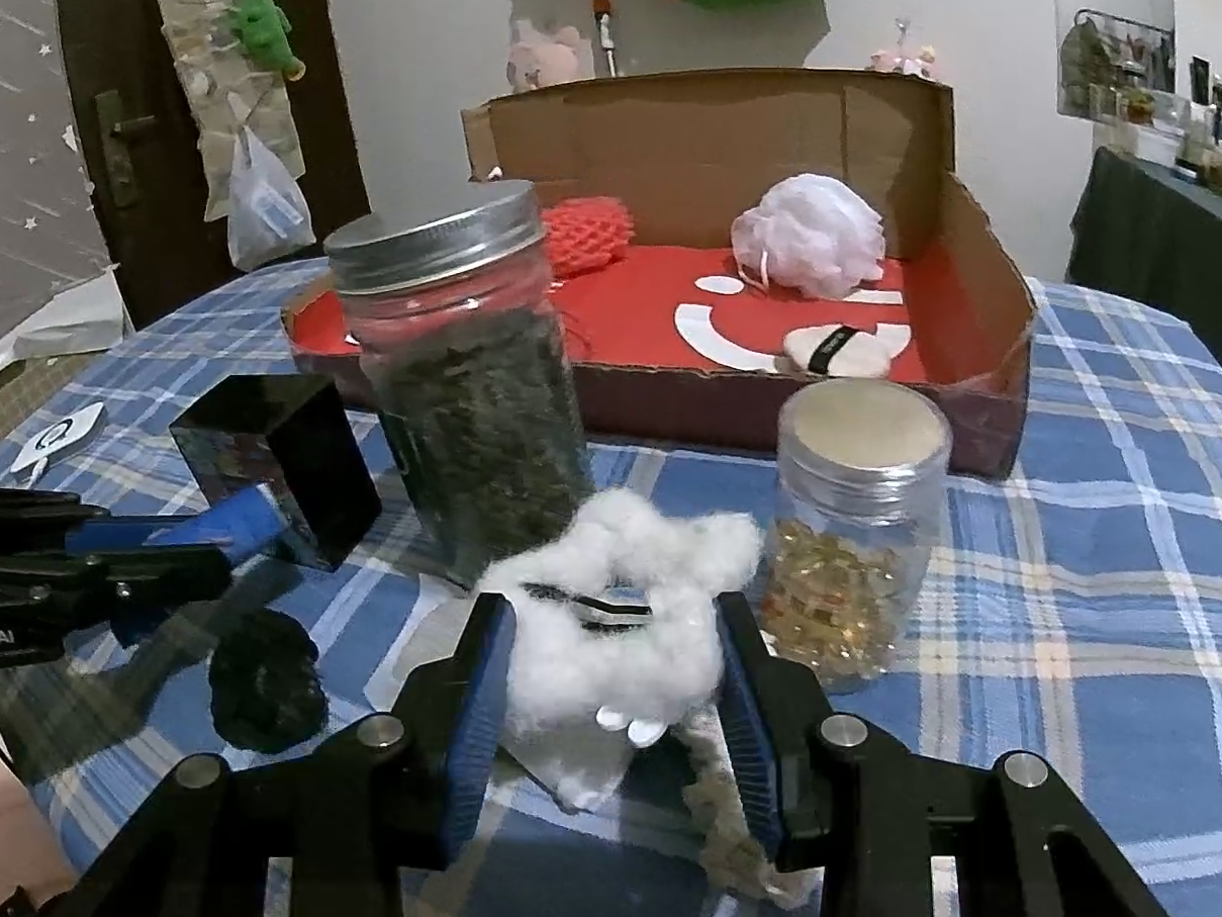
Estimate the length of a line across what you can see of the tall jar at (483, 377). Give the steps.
True span ≈ 5.2 cm
Edges: (380, 412), (564, 350)
Span in the image = √((564 − 380)² + (412 − 350)²) = 194 px
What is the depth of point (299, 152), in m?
1.344
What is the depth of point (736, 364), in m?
0.306
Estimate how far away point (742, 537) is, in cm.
12.7
